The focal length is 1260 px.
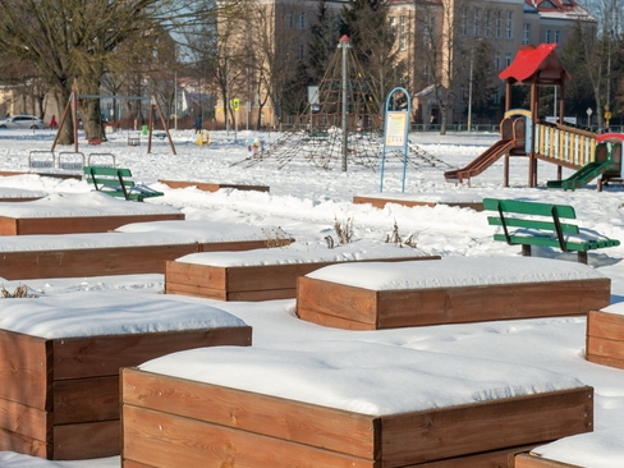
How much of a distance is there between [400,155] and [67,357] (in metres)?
36.8

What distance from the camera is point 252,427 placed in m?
4.80

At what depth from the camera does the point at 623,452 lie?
12.5ft

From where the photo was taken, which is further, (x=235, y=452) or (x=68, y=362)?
(x=68, y=362)

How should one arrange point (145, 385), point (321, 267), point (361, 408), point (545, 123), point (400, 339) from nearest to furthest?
point (361, 408) < point (145, 385) < point (400, 339) < point (321, 267) < point (545, 123)

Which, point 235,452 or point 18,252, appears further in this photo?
point 18,252

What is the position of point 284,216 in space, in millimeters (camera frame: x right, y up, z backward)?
(-421, 263, -19404)

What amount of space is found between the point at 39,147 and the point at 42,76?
131 inches

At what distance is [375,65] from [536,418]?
71.5 metres

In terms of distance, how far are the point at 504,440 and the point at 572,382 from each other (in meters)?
0.48

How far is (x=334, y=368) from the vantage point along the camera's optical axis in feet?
16.6

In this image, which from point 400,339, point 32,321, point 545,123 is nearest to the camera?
point 32,321

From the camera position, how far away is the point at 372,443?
14.2 feet

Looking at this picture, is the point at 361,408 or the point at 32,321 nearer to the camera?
the point at 361,408

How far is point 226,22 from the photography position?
48638mm

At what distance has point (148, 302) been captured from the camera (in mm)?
6856

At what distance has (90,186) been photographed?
2570 cm

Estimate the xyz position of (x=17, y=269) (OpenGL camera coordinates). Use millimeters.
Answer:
(-2766, -333, -11947)

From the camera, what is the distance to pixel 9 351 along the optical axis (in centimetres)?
619

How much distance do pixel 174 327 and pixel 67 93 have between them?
152ft

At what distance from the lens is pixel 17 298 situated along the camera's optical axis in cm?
701

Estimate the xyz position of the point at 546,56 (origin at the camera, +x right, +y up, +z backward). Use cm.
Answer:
(603, 455, -3237)

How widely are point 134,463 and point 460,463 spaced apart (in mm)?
1506
